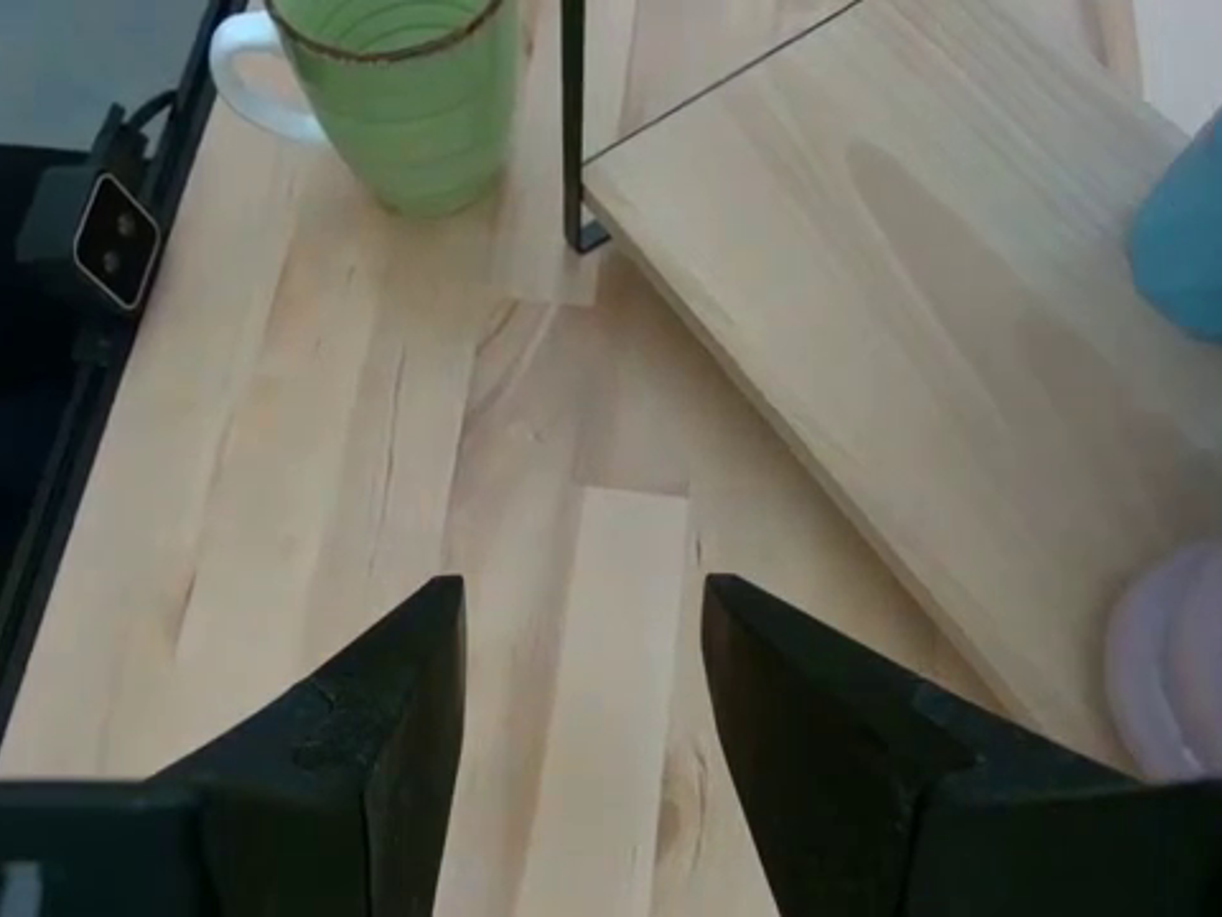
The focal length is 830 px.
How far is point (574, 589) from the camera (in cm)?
30.9
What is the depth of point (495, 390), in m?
0.338
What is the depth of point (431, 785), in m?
0.082
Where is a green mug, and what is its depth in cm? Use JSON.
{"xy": [406, 62], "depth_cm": 27.1}
